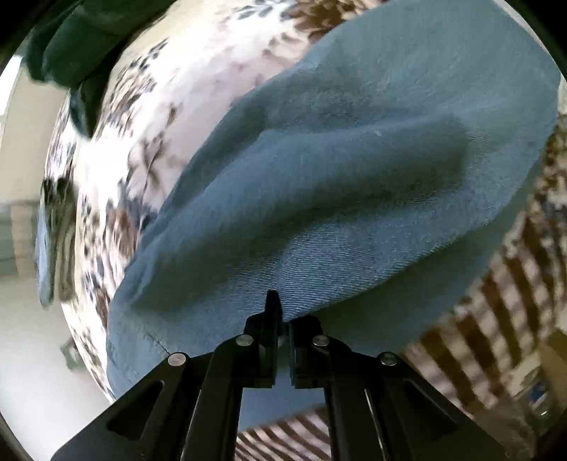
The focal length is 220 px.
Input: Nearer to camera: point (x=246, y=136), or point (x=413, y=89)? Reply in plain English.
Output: The nearer to the camera, of point (x=246, y=136) and point (x=413, y=89), is point (x=413, y=89).
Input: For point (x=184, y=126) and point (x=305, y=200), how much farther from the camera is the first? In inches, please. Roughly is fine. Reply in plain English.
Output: The range offset of point (x=184, y=126) beyond point (x=305, y=200) is 5 inches.
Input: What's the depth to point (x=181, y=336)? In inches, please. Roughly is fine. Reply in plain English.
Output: Along the camera's viewing axis, point (x=181, y=336) is 6 inches out.
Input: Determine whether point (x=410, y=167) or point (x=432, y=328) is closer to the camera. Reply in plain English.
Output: The nearer to the camera, of point (x=410, y=167) and point (x=432, y=328), is point (x=410, y=167).
